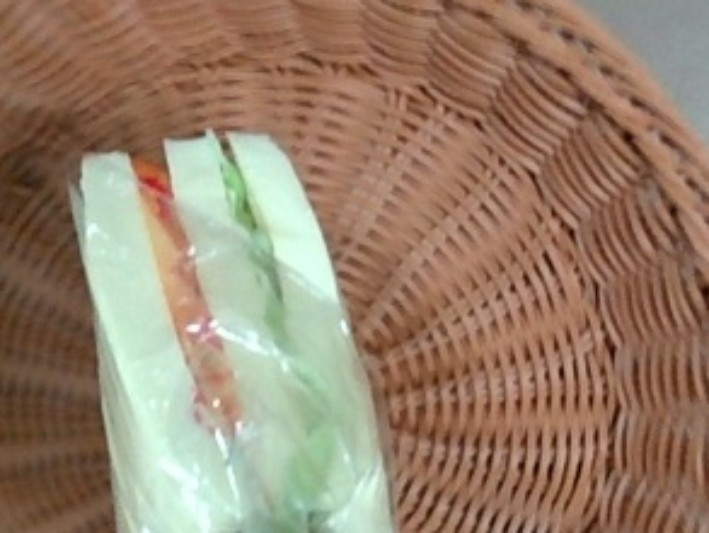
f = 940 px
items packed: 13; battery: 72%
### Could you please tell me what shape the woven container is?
Round and curved

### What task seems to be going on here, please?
Picking or placing a sandwich

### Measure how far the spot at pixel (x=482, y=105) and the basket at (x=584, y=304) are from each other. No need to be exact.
7cm

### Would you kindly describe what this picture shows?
A sandwich in clear plastic wrapping, with red and green fillings between white slices, is seen over a brown woven basket.

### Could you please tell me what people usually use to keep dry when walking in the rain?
An umbrella or raincoat

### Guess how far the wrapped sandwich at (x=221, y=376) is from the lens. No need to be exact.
19cm

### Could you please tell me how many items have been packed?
13 items have been packed.

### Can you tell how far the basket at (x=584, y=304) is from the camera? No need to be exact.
29cm

